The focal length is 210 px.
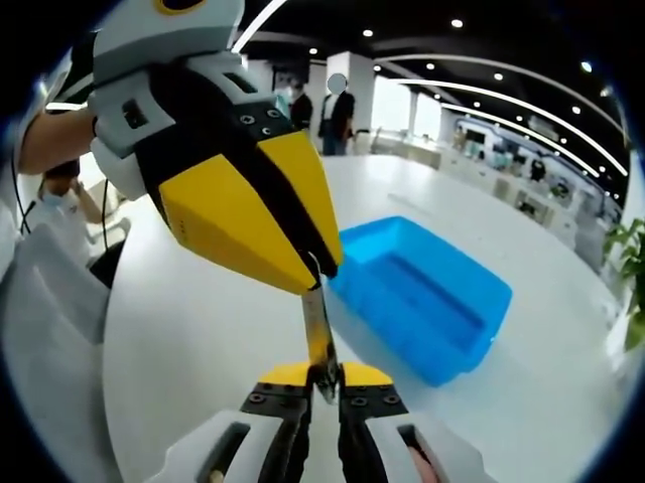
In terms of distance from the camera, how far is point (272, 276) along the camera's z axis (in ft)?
0.189

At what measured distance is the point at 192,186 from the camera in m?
0.045

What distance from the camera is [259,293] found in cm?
21.5

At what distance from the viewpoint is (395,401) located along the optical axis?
65 mm

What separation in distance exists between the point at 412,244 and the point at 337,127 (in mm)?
2449

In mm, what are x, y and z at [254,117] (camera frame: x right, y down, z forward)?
(-25, -49, 61)

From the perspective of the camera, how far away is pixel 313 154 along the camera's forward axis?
65 millimetres

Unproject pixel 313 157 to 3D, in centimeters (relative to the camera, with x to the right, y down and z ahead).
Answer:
(-0.4, -3.3, 6.5)

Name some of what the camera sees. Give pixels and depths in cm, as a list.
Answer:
- tweezers (317,323): 7.4 cm

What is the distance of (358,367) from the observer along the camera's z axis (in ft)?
0.309

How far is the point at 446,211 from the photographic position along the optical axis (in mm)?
437

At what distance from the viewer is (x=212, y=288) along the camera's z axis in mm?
215

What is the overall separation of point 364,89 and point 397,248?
441.8 centimetres

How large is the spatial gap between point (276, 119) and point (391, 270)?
220mm

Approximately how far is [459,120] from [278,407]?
5.861 m

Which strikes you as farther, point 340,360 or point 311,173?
point 340,360

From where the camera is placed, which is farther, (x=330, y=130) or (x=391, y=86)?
(x=391, y=86)

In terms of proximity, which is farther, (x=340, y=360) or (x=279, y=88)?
(x=279, y=88)
